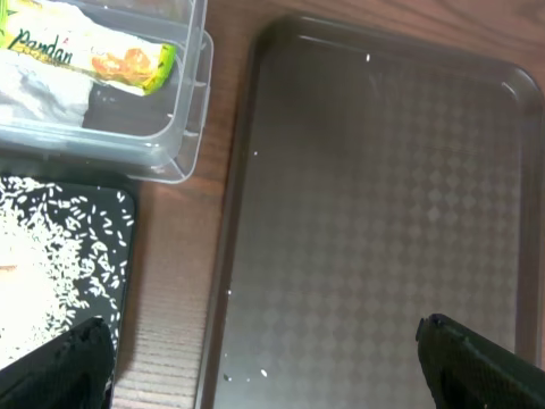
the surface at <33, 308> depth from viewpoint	27.6 centimeters
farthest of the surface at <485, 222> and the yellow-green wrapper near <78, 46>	the surface at <485, 222>
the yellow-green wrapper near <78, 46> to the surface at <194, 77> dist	9.3 centimeters
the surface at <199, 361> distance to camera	29.6 centimeters
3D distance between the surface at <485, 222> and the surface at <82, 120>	37.3 centimeters
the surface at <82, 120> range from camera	29.2 centimeters
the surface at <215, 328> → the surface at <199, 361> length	2.9 centimeters
